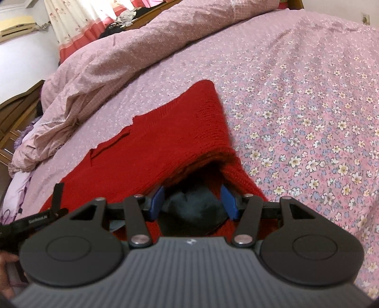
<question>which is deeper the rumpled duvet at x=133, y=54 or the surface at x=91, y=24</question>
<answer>the surface at x=91, y=24</answer>
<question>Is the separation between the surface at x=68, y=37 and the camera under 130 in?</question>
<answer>yes</answer>
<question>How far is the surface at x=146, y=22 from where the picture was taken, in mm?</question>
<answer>about 1729 mm</answer>
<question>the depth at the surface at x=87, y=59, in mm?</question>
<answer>about 889 mm</answer>
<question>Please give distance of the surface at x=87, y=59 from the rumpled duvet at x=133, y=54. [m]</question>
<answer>about 0.633 m</answer>
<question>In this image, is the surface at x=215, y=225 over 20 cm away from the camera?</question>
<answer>no</answer>
